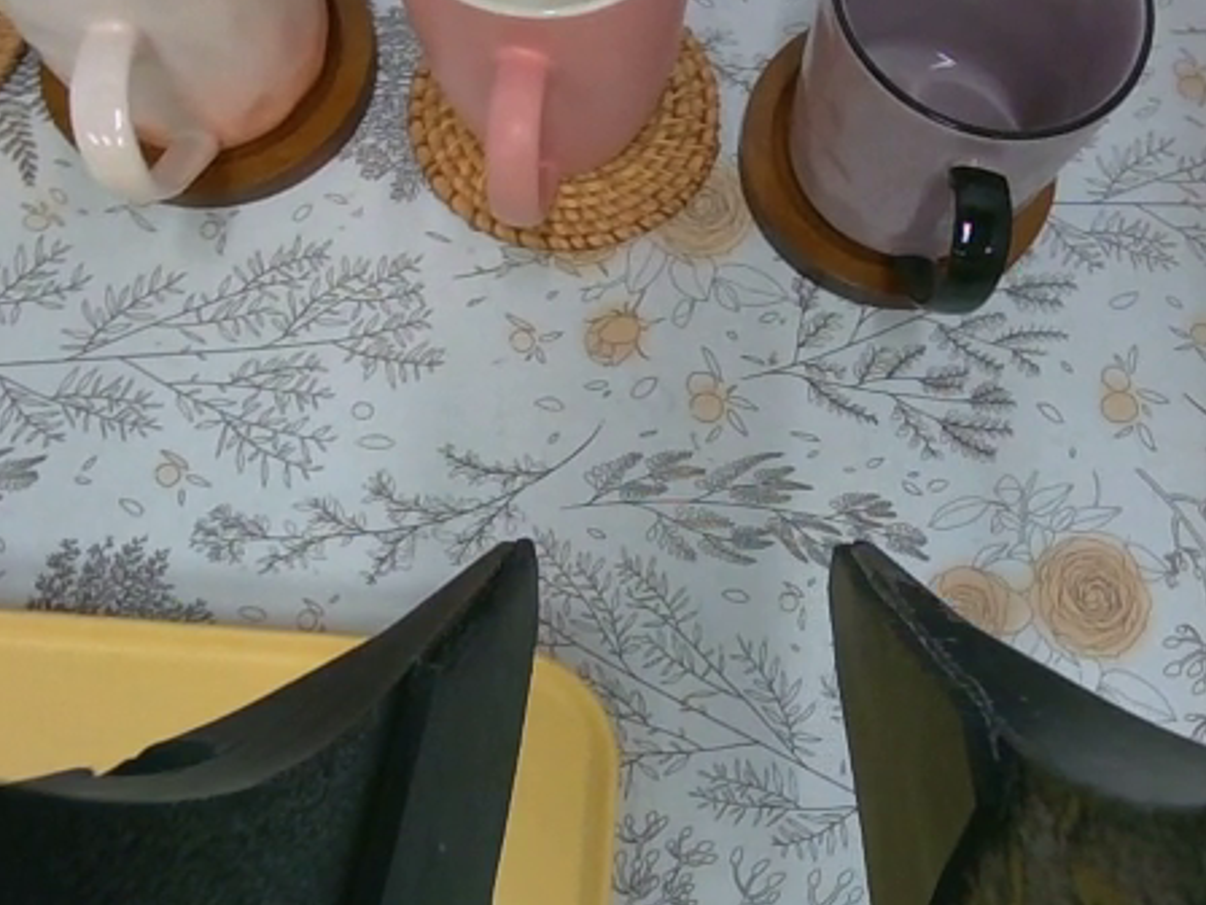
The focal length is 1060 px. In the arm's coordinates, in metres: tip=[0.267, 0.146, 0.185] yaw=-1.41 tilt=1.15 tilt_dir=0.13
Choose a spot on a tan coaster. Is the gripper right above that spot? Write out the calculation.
Tan coaster: pixel (604, 208)
Going straight down, the gripper lands at: (658, 660)
Error right in the image: about -0.020 m
Error up in the image: about 0.146 m
Image right, in the arm's axes = (cos(yaw), sin(yaw)) = (cos(-1.41), sin(-1.41)) = (0.160, -0.987)
Image up, in the arm's axes = (-sin(yaw), cos(yaw)) = (0.987, 0.160)
Move = error right * image right + error up * image up = -0.020 * (0.160, -0.987) + 0.146 * (0.987, 0.160) = (0.141, 0.043) m
Goal = tip + move = (0.267, 0.146) + (0.141, 0.043) = (0.408, 0.189) m
Distance to move = sqrt(0.141^2 + 0.043^2) = 0.147 m
Lined up (within 0.02 m)? 0.147 >= 0.02, so no
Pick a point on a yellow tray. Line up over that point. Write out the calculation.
Yellow tray: pixel (6, 696)
Going straight down, the gripper lands at: (658, 660)
Error right in the image: about -0.189 m
Error up in the image: about -0.011 m
Image right, in the arm's axes = (cos(yaw), sin(yaw)) = (cos(-1.41), sin(-1.41)) = (0.160, -0.987)
Image up, in the arm's axes = (-sin(yaw), cos(yaw)) = (0.987, 0.160)
Move = error right * image right + error up * image up = -0.189 * (0.160, -0.987) + (-0.011) * (0.987, 0.160) = (-0.041, 0.185) m
Goal = tip + move = (0.267, 0.146) + (-0.041, 0.185) = (0.226, 0.331) m
Distance to move = sqrt((-0.041)^2 + 0.185^2) = 0.189 m
Lined up before the move (within 0.02 m)? 0.189 >= 0.02, so no
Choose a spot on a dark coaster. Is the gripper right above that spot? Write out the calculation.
Dark coaster: pixel (843, 265)
Going straight down, the gripper lands at: (658, 660)
Error right in the image: about 0.059 m
Error up in the image: about 0.125 m
Image right, in the arm's axes = (cos(yaw), sin(yaw)) = (cos(-1.41), sin(-1.41)) = (0.160, -0.987)
Image up, in the arm's axes = (-sin(yaw), cos(yaw)) = (0.987, 0.160)
Move = error right * image right + error up * image up = 0.059 * (0.160, -0.987) + 0.125 * (0.987, 0.160) = (0.133, -0.038) m
Goal = tip + move = (0.267, 0.146) + (0.133, -0.038) = (0.400, 0.108) m
Distance to move = sqrt(0.133^2 + (-0.038)^2) = 0.138 m
Lined up (within 0.02 m)? 0.138 >= 0.02, so no
